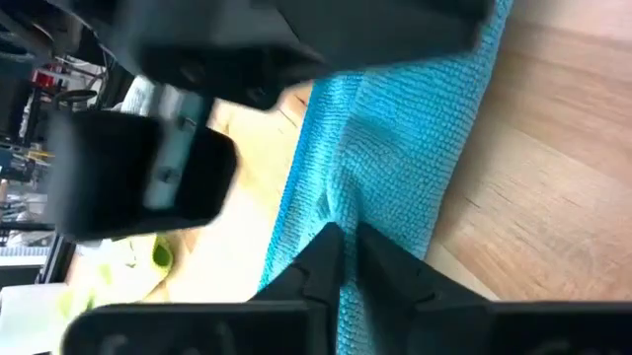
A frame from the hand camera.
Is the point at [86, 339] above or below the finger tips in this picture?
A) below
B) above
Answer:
A
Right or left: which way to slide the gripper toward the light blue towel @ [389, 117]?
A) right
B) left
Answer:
A
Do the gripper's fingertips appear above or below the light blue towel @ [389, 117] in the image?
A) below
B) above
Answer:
A
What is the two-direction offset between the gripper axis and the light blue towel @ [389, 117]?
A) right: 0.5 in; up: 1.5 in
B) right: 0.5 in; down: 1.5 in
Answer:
A
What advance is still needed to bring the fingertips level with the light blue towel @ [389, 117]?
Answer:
0.3 in.
